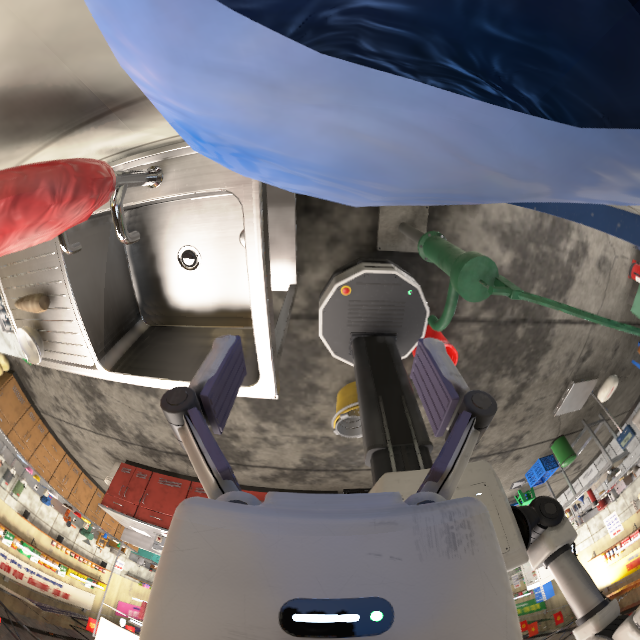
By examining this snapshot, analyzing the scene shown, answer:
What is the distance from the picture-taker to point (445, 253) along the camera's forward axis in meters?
0.75

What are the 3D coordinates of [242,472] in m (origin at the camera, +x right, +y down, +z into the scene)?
(-0.806, 1.586, 2.486)

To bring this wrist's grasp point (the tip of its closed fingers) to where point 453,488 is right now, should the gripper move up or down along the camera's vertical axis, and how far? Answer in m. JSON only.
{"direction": "down", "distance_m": 0.031}

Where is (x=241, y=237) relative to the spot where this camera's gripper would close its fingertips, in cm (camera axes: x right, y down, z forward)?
(-23.9, -26.7, 64.1)

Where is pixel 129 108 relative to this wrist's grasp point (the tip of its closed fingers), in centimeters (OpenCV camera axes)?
(-18.5, -22.0, 2.5)

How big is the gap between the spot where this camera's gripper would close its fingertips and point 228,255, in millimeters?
767

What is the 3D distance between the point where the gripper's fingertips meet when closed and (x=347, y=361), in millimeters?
1327

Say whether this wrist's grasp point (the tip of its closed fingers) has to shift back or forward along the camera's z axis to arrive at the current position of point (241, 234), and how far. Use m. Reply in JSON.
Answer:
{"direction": "forward", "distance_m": 0.637}

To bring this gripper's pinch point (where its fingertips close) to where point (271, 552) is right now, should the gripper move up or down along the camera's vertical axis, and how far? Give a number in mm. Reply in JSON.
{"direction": "down", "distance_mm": 23}

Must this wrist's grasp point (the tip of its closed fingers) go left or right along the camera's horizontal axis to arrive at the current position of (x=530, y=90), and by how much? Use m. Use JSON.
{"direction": "right", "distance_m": 0.069}

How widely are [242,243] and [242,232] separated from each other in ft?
0.11

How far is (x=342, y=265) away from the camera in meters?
1.45

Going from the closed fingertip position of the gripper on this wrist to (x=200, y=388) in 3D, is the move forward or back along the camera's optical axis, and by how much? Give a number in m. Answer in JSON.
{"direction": "back", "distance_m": 0.035}

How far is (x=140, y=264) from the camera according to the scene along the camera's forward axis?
82.0cm

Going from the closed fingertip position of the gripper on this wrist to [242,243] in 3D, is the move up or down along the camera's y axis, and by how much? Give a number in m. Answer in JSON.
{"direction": "up", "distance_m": 0.250}

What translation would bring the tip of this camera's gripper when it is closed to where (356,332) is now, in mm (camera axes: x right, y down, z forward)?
(176, 42, 1217)

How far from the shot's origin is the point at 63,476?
8.443 feet

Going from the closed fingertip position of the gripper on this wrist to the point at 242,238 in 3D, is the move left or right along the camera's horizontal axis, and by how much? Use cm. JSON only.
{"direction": "left", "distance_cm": 23.6}
